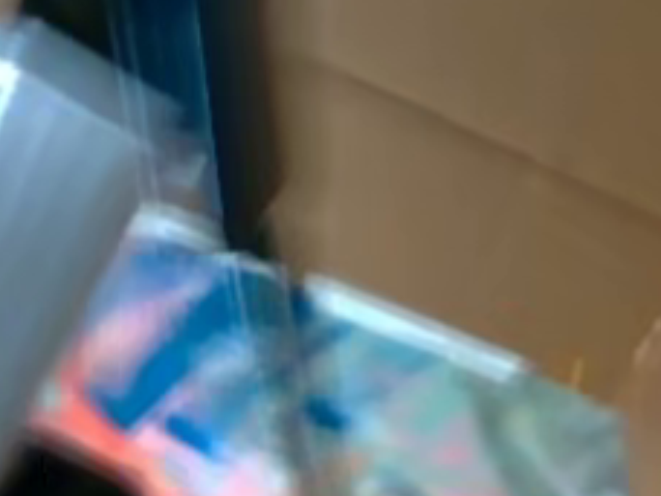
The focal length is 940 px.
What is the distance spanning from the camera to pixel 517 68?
81.6 cm

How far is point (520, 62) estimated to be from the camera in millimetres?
813

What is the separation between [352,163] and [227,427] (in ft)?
1.10

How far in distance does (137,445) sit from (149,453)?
0.050 feet

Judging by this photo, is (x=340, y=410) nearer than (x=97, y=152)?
No

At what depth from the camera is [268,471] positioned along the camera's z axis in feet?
3.47

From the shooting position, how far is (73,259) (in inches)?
11.78

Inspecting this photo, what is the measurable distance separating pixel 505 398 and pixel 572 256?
0.18 metres

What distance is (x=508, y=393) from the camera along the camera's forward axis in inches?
38.02

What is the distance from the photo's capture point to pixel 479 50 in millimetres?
817

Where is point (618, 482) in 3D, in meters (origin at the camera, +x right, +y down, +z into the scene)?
(0.309, 0.253, 0.971)

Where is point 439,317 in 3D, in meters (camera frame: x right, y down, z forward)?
(0.112, 0.070, 0.946)

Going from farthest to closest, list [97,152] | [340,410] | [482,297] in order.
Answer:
[340,410]
[482,297]
[97,152]

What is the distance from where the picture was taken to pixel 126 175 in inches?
11.20

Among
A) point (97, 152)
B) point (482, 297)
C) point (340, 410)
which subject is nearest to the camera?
point (97, 152)

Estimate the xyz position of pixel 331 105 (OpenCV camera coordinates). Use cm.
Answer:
(0.6, -12.8, 86.9)

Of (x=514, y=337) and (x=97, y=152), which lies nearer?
(x=97, y=152)

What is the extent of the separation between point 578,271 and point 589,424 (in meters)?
0.18

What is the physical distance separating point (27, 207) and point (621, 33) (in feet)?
2.02

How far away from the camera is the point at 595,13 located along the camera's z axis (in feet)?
2.55

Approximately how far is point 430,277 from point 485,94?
0.20 metres

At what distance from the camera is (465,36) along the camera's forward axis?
0.81m
